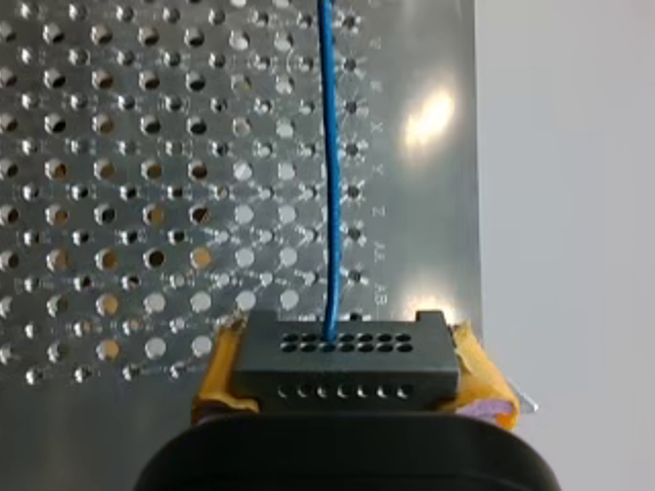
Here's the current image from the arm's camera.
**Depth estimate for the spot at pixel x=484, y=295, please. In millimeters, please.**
310

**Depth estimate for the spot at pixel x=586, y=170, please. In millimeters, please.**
318

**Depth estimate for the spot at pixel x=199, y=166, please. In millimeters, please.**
283

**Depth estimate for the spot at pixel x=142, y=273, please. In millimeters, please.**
274

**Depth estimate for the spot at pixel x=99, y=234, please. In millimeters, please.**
272

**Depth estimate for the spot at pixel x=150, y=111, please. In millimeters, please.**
278

